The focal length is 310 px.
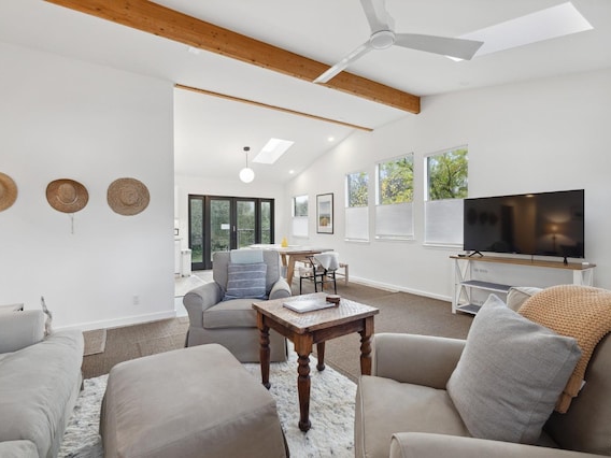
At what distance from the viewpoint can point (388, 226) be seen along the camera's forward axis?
5.67m

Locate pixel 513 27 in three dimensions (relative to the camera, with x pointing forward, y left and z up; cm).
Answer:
(289, -194, 188)

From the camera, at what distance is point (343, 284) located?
19.7 feet

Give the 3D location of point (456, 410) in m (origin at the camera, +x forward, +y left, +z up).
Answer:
(1.18, -0.57, -0.69)

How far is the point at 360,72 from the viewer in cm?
399

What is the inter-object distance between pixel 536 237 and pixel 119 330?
484 cm

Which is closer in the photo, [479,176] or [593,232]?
[593,232]

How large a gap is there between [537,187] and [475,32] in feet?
6.41

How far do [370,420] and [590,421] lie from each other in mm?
644

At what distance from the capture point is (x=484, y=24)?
2672 mm

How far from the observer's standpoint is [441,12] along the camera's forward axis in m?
2.57

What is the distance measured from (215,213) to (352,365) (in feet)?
21.1

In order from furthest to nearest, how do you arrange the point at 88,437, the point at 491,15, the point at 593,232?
the point at 593,232 → the point at 491,15 → the point at 88,437

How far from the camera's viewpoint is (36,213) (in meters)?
3.30

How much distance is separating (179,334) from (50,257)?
1633mm

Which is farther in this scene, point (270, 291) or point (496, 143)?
point (496, 143)

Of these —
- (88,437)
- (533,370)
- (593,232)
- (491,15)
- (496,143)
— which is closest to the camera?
(533,370)

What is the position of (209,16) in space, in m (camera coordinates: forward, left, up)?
(2.91, 0.91, 1.99)

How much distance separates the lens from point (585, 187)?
132 inches

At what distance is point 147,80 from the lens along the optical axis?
3.82 meters

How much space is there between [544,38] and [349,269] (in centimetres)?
478

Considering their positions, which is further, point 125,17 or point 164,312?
point 164,312

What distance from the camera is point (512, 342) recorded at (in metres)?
1.02
